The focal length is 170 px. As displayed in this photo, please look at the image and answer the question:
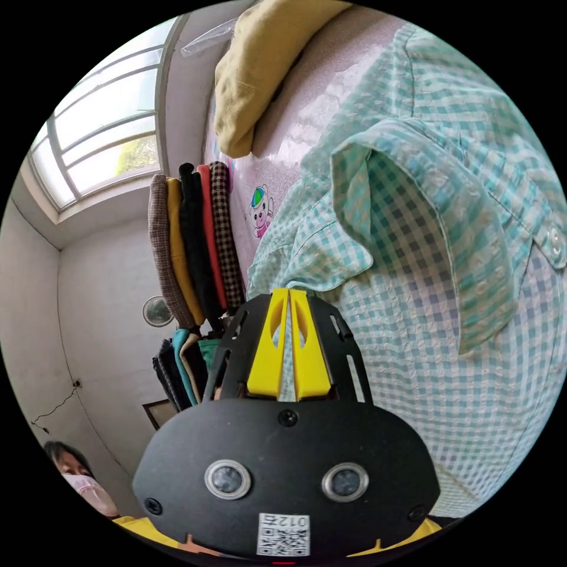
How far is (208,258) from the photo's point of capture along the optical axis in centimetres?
56.7

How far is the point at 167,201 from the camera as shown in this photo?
44.1 cm

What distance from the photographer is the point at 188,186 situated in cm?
43.1

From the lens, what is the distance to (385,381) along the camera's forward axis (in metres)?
0.141

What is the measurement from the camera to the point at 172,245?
495mm

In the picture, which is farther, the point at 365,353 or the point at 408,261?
the point at 365,353

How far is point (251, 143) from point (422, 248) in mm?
387

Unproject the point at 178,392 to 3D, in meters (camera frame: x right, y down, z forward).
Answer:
(-0.430, 0.414, 0.522)

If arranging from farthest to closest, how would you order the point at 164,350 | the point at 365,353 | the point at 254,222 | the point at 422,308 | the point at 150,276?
the point at 150,276
the point at 164,350
the point at 254,222
the point at 365,353
the point at 422,308

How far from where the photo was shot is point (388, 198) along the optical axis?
10.9 cm

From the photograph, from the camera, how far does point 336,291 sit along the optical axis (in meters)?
0.191

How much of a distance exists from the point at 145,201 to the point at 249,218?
7.692ft

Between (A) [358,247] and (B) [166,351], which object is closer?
(A) [358,247]

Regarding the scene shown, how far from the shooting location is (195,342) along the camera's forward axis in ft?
2.047

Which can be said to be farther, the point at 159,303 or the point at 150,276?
the point at 150,276

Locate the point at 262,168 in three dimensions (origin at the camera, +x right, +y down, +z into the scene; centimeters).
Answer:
(-4.2, -24.3, 27.8)

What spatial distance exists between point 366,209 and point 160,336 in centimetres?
233.2

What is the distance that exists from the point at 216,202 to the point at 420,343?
0.647 metres

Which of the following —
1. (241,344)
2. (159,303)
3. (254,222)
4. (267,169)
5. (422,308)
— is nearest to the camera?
(241,344)

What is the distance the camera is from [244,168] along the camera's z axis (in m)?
0.362

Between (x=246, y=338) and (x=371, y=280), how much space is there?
0.413ft

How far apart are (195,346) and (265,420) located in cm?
71.0

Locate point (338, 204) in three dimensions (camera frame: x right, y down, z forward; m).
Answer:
(0.039, -0.061, 0.106)
